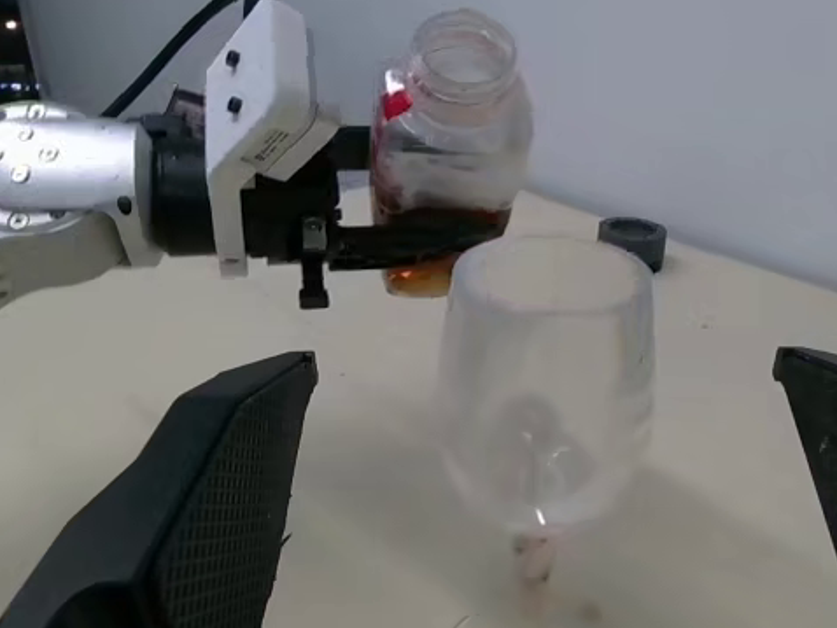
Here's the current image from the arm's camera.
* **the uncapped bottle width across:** 6 centimetres
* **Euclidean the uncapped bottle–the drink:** 6 centimetres
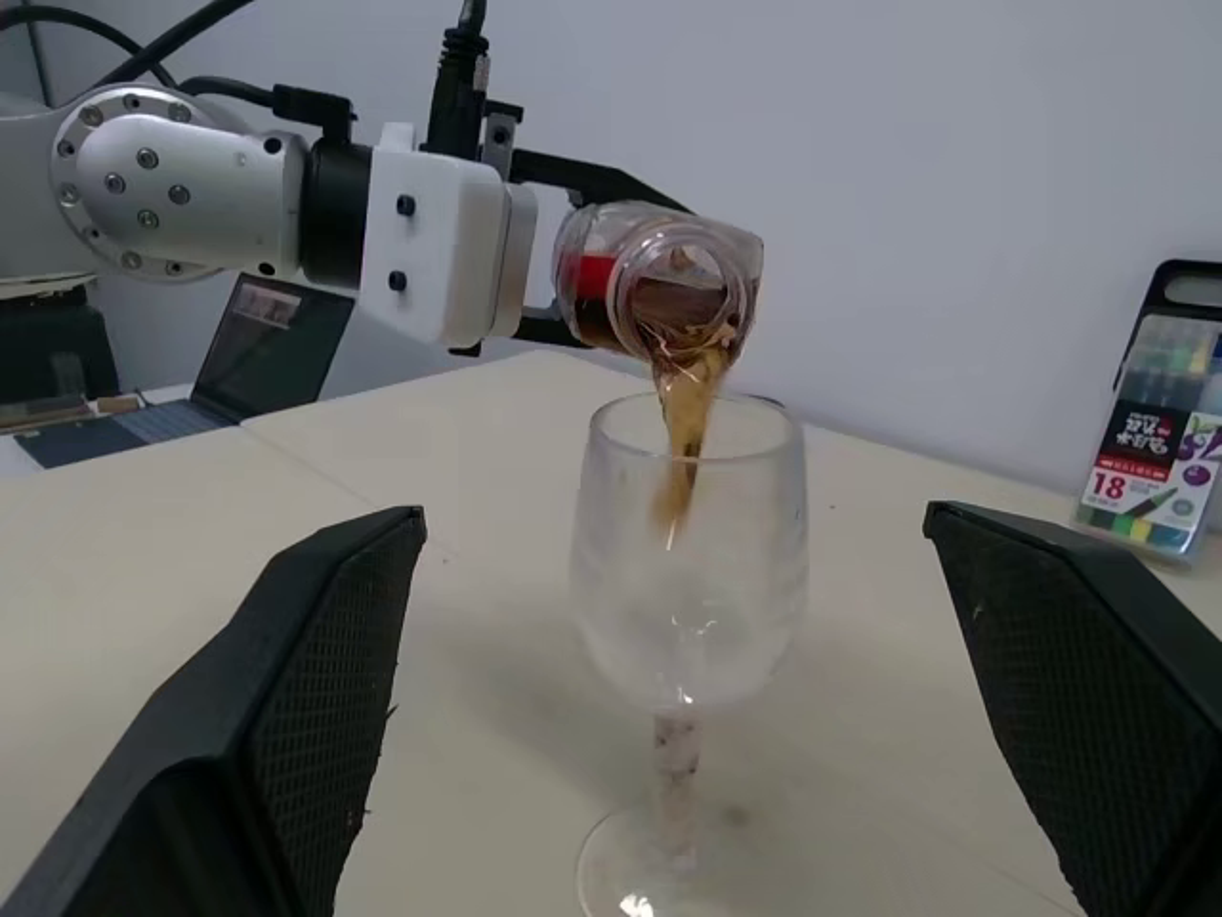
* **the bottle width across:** 4 centimetres
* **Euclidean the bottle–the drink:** 4 centimetres
